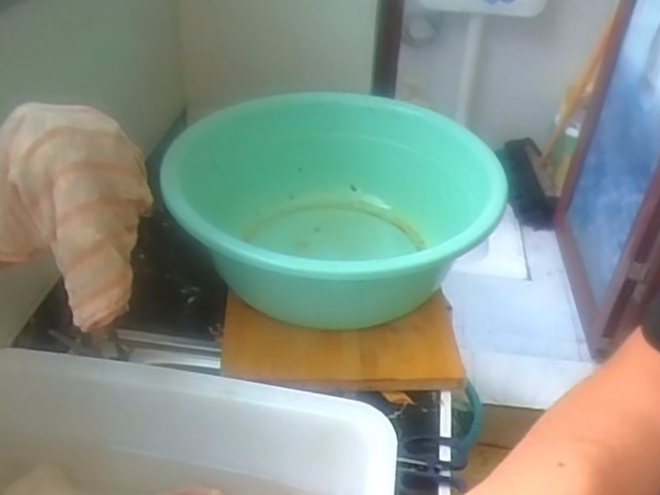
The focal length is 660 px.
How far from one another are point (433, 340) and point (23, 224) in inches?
20.37

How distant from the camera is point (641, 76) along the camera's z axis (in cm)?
156.0

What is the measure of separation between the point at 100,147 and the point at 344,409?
292 mm

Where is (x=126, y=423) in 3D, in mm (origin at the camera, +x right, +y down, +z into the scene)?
(-184, 160, 599)

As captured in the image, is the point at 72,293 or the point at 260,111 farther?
the point at 260,111

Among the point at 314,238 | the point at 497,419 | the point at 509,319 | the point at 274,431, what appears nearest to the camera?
the point at 274,431

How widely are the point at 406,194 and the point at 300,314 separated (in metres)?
0.35

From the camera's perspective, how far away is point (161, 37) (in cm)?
124.7

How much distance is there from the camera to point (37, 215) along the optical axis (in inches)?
19.50

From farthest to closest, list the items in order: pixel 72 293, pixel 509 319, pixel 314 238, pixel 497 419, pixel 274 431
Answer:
pixel 509 319 → pixel 497 419 → pixel 314 238 → pixel 274 431 → pixel 72 293

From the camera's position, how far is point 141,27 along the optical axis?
1.22 m

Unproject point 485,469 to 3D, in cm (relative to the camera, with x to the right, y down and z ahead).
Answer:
(40.8, 58.4, 170.8)

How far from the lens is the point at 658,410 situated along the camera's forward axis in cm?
27.7

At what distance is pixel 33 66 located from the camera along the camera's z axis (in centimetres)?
129.7

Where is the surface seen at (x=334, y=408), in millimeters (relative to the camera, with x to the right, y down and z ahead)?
(4, 137, 556)

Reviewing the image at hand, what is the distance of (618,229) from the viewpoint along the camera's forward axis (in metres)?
1.79

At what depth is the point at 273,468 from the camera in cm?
59.5

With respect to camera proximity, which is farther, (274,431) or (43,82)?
(43,82)

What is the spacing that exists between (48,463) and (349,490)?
0.29 meters

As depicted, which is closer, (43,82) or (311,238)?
(311,238)

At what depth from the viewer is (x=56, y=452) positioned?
2.048 ft

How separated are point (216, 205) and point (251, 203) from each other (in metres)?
0.06

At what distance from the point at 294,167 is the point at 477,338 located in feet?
3.56
